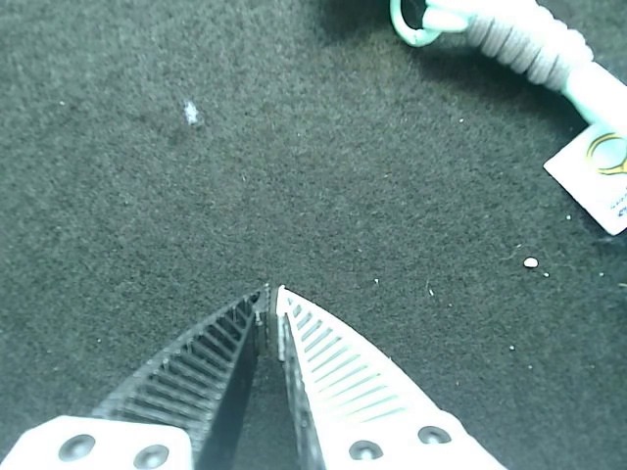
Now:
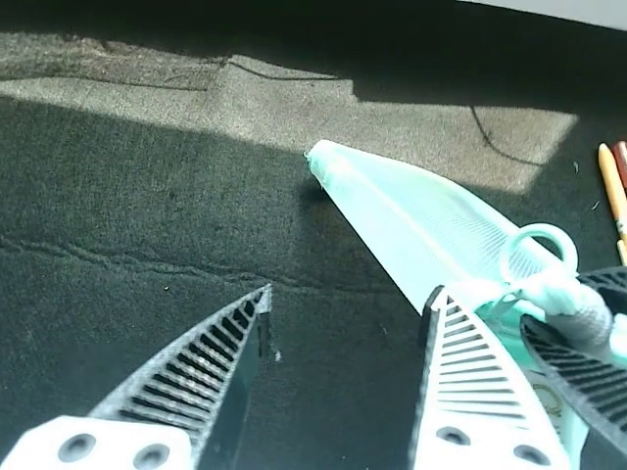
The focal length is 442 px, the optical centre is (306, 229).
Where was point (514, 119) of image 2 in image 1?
out of view
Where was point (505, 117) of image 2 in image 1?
out of view
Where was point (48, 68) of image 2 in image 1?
out of view
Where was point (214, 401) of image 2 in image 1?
on the gripper
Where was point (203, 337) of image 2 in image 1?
on the gripper
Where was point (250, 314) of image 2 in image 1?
on the gripper
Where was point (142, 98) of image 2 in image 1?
out of view
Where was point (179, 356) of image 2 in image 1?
on the gripper
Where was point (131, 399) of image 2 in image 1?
on the gripper
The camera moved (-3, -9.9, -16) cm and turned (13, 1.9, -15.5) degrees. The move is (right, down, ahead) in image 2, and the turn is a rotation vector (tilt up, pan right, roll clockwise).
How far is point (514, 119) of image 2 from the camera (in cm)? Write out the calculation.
Match in image 1: out of view, so can't triangulate
Depth by eye ~ 37.6 cm
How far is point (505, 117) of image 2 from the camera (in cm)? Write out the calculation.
Match in image 1: out of view, so can't triangulate
Depth by eye ~ 37.7 cm
